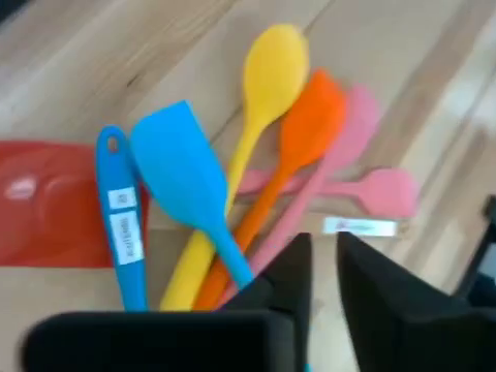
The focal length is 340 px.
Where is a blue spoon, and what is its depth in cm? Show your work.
Position in the image: (176, 159)
Opposite edges: (170, 214), (226, 184)
Apparent span = √((226 − 170)² + (214 − 184)²) = 64 px
True span ≈ 3.4 cm
Depth = focal length × true span ÷ apparent span = 340 × 3.4 ÷ 64 = 18.1 cm
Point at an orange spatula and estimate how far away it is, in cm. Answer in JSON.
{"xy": [311, 125], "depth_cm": 22.0}
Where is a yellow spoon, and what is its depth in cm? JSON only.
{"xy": [277, 57], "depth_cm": 20.3}
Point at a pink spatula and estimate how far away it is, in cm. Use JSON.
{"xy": [348, 146], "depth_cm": 24.6}
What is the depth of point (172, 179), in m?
0.172
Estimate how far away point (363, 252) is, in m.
0.087
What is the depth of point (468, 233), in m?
0.336
